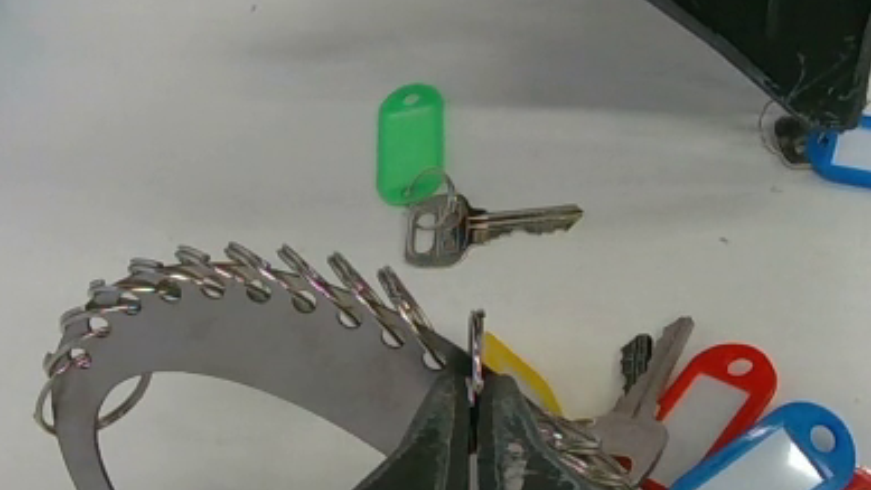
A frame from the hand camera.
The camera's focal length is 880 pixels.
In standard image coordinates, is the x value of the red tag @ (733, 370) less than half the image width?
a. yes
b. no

b. no

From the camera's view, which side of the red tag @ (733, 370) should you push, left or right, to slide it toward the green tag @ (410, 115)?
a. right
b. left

a. right

